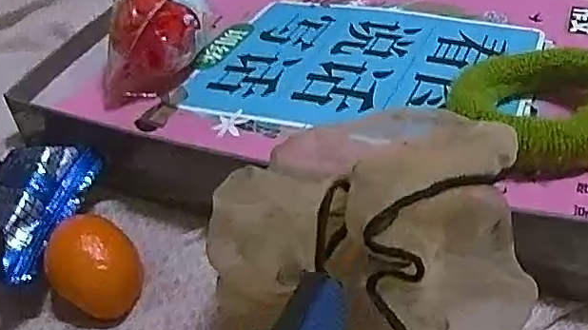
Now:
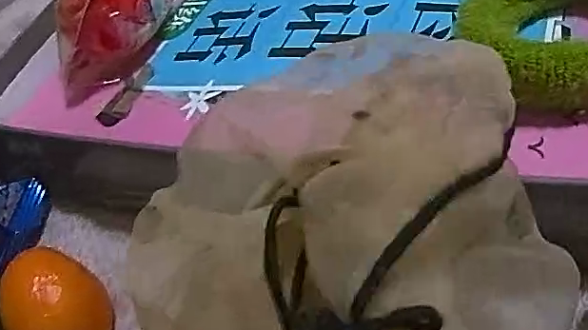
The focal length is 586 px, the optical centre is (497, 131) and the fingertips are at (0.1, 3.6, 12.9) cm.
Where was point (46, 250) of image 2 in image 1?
[100, 219]
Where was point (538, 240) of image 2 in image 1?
[510, 256]
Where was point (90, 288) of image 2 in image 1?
[131, 257]
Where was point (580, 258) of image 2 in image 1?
[533, 275]
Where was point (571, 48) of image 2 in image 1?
[535, 123]
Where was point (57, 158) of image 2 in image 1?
[113, 149]
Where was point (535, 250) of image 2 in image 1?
[503, 266]
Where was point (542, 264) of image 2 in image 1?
[508, 279]
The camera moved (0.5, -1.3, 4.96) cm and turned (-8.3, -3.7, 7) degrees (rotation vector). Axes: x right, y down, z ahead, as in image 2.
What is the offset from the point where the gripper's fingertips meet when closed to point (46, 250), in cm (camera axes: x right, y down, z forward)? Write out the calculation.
Same point in image 1: (100, 219)
Lens distortion: too large to triangulate
Depth: about 13.4 cm
Right of the camera: about -13.5 cm
Down from the camera: about 3.6 cm
Offset = (right, down, depth) - fingertips = (-13.5, 3.6, 13.4) - (0.1, 3.6, 12.9) = (-13.6, 0.0, 0.5) cm
Between the fingers? no
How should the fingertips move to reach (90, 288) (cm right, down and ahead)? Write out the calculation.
Same point in image 1: (131, 257)
Lens distortion: too large to triangulate
Depth: about 13.6 cm
Right of the camera: about -11.9 cm
Down from the camera: about 4.6 cm
Offset = (right, down, depth) - fingertips = (-11.9, 4.6, 13.6) - (0.1, 3.6, 12.9) = (-12.0, 1.0, 0.7) cm
Between the fingers? no
